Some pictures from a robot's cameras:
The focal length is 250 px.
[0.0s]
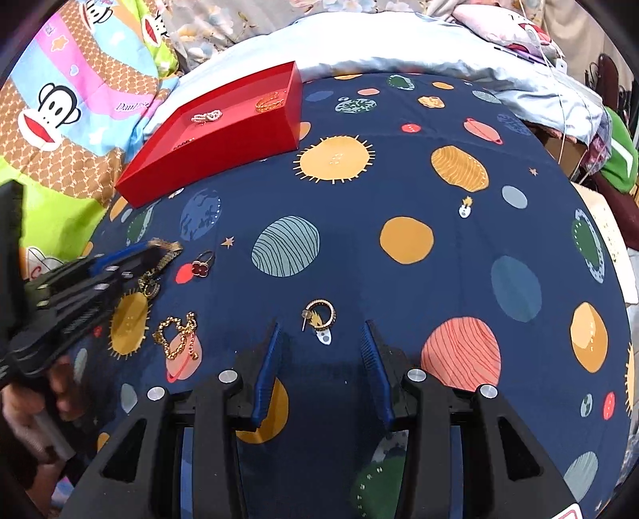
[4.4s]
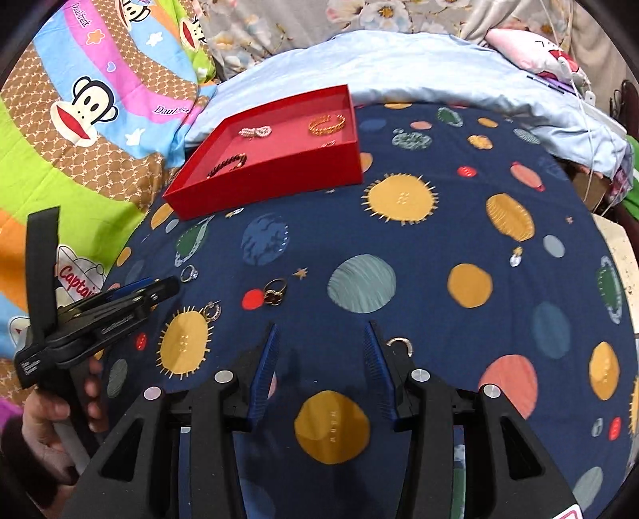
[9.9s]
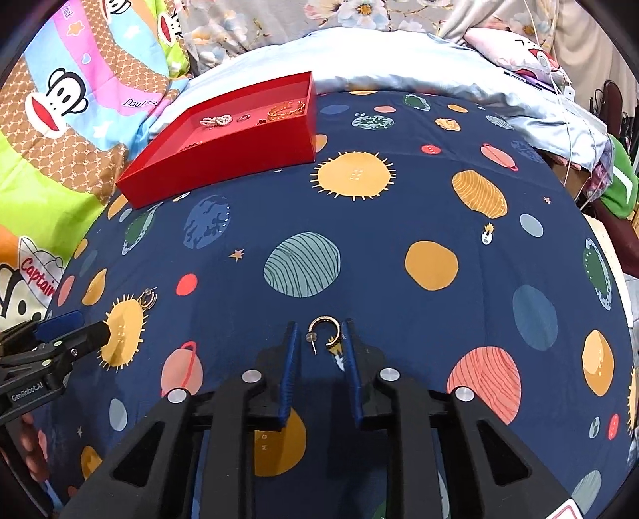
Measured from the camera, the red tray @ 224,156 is 7.9 inches away.
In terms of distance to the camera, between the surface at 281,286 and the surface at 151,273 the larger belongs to the surface at 151,273.
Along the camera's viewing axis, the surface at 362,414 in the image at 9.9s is 2.5 inches out.
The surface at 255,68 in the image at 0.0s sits 15.0 inches from the camera.
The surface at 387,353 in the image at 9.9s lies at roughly 4.5 inches from the camera.
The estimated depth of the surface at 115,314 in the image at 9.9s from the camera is 6.2 inches.
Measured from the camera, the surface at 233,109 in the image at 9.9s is 13.9 inches away.
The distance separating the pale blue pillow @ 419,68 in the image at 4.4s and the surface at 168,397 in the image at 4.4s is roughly 26.2 inches.
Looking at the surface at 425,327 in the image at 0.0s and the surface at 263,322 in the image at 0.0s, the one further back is the surface at 263,322 in the image at 0.0s.
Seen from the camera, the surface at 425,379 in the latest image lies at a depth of 4.1 inches.
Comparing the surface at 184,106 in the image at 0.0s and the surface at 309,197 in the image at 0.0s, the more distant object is the surface at 184,106 in the image at 0.0s.
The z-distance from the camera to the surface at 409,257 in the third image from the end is 5.5 inches.
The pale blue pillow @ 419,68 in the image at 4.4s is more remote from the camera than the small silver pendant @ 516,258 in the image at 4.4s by 9.6 inches.
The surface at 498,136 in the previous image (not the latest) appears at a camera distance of 9.7 inches.
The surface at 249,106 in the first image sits 13.0 inches from the camera.
